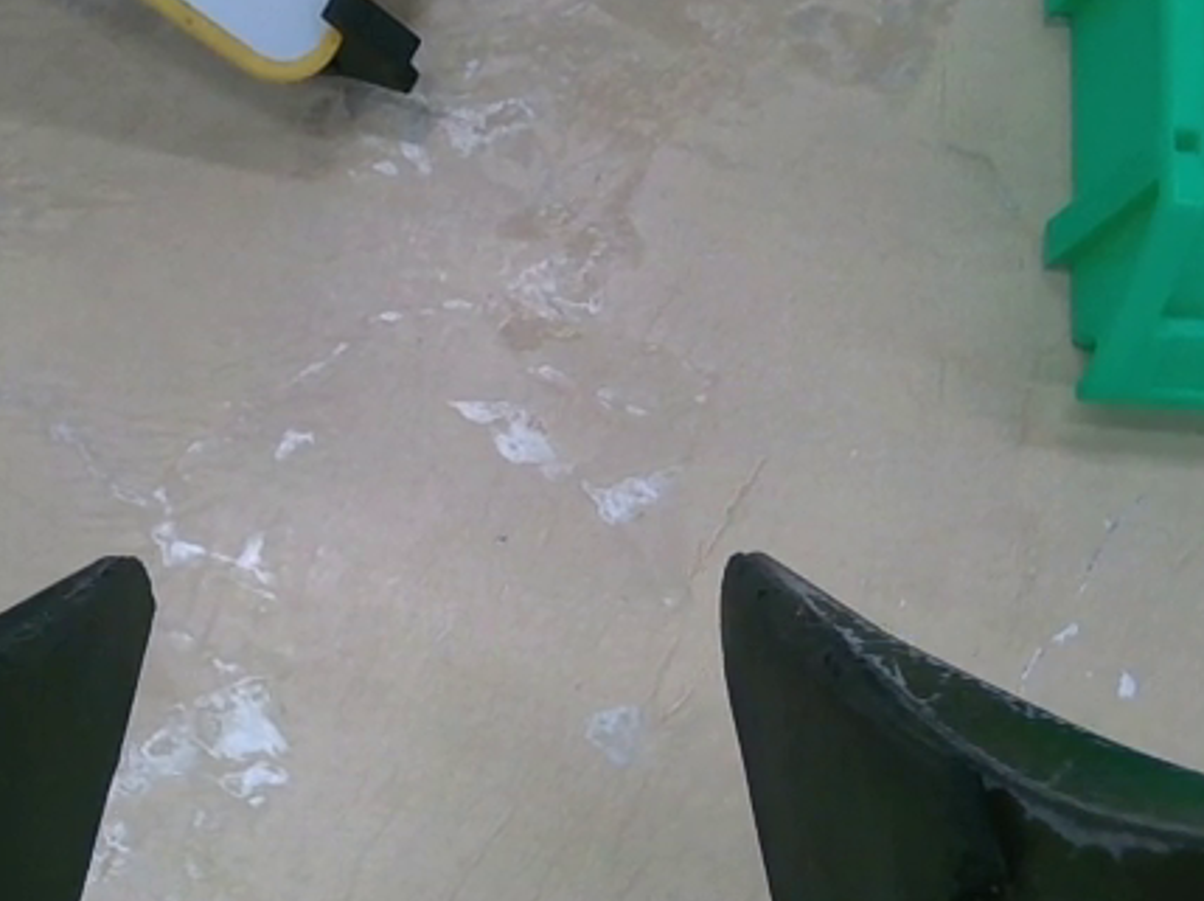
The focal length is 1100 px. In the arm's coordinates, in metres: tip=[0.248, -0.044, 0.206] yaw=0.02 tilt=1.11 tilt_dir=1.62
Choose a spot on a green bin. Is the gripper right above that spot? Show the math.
Green bin: pixel (1202, 290)
Spot straight below the gripper: (494, 650)
Offset right in the image ≈ 0.227 m
Offset up in the image ≈ 0.109 m
Image right, in the arm's axes = (cos(yaw), sin(yaw)) = (cos(0.02), sin(0.02)) = (1.000, 0.020)
Image up, in the arm's axes = (-sin(yaw), cos(yaw)) = (-0.020, 1.000)
Move = offset right × image right + offset up × image up = 0.227 × (1.000, 0.020) + 0.109 × (-0.020, 1.000) = (0.225, 0.114) m
Target = tip + move = (0.248, -0.044) + (0.225, 0.114) = (0.473, 0.070) m
Distance to move = √(0.225² + 0.114²) = 0.252 m
Lined up (within 0.02 m)? 0.252 ≥ 0.02, so no
